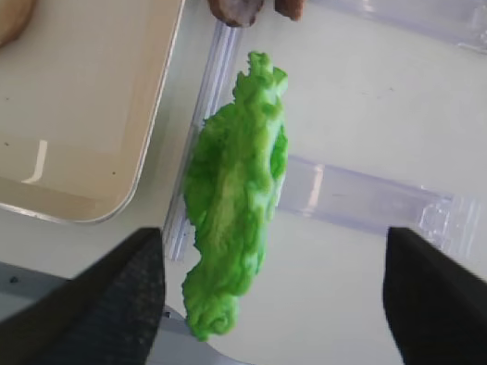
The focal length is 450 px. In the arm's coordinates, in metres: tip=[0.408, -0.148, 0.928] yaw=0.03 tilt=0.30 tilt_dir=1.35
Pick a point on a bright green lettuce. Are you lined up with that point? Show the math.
Bright green lettuce: pixel (224, 197)
Spot straight below the gripper: (268, 236)
Offset right in the picture ≈ -0.016 m
Offset up in the picture ≈ 0.001 m
Picture right, in the arm's axes = (cos(yaw), sin(yaw)) = (cos(0.03), sin(0.03)) = (1.000, 0.030)
Picture up, in the arm's axes = (-sin(yaw), cos(yaw)) = (-0.030, 1.000)
Move = offset right × picture right + offset up × picture up = -0.016 × (1.000, 0.030) + 0.001 × (-0.030, 1.000) = (-0.016, 0.001) m
Goal = tip + move = (0.408, -0.148) + (-0.016, 0.001) = (0.392, -0.147) m
Distance to move = √((-0.016)² + 0.001²) = 0.016 m
Lined up (within 0.02 m)? 0.016 < 0.02, so yes
